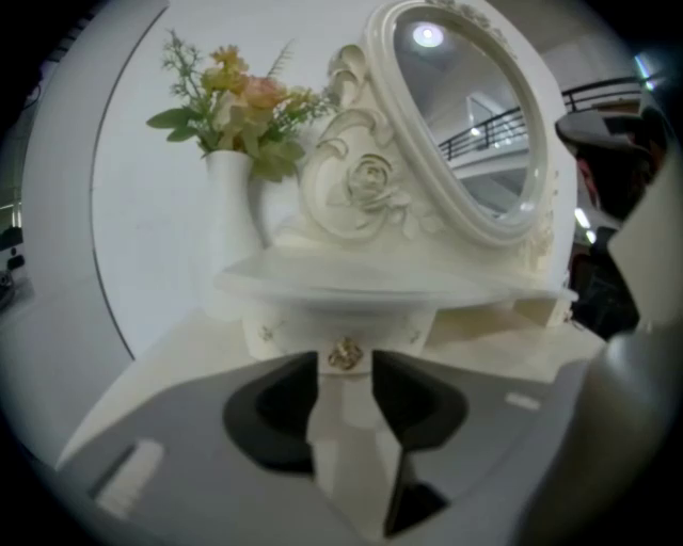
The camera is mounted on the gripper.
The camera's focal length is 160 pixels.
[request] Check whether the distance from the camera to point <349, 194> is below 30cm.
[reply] yes
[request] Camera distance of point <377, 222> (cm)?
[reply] about 20.3cm
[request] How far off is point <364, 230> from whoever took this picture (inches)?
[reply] about 8.1in
